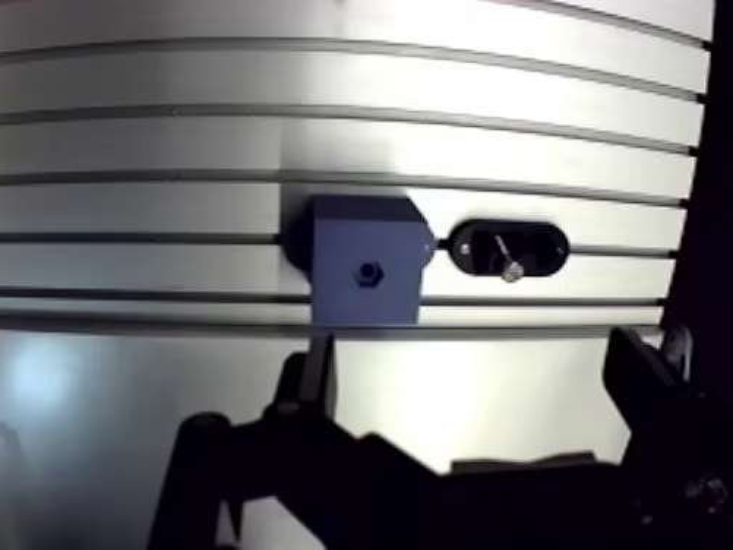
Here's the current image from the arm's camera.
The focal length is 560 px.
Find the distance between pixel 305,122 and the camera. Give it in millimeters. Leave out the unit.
401
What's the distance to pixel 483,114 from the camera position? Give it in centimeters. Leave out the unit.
41.2
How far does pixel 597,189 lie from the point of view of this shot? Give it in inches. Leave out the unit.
17.7
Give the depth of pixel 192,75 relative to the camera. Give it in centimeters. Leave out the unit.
37.9
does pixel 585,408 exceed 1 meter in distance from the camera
No.
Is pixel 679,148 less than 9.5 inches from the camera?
No.
